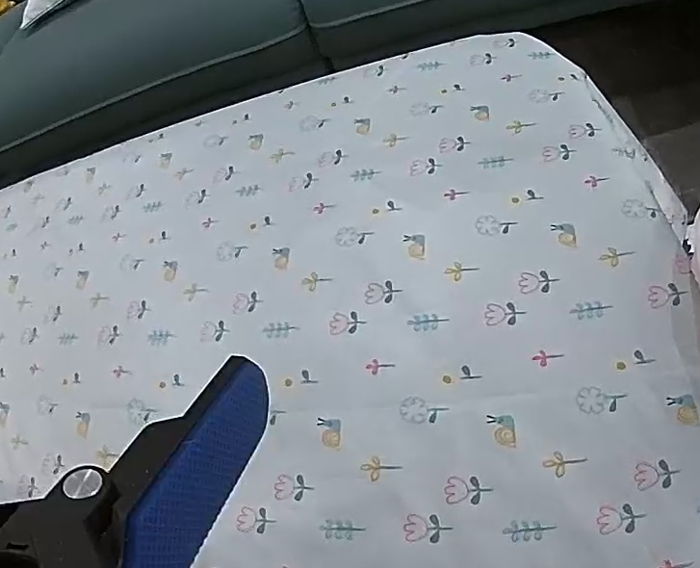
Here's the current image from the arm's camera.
Looking through the camera, point <358, 264> is about 399 millimeters away.
Along the camera's viewing axis, point <365, 176> is 443 millimeters out.
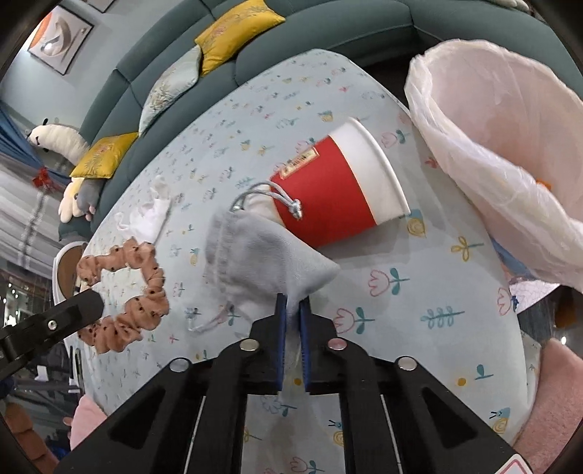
Looking through the camera, point <269, 280> is about 124 millimeters away.
Along the camera's viewing axis, point <361, 207> is 114 millimeters out.
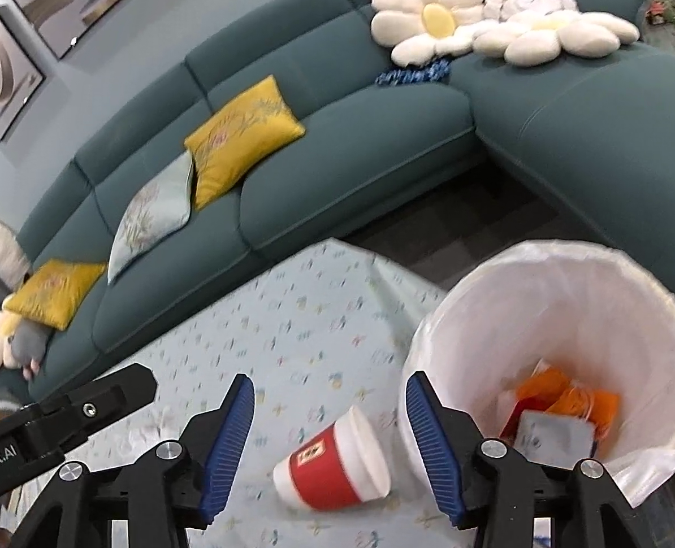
Looking through the camera, point <276, 70> is about 1189 millimeters away.
Along the camera's viewing axis, point <96, 152> is 1283 millimeters out.
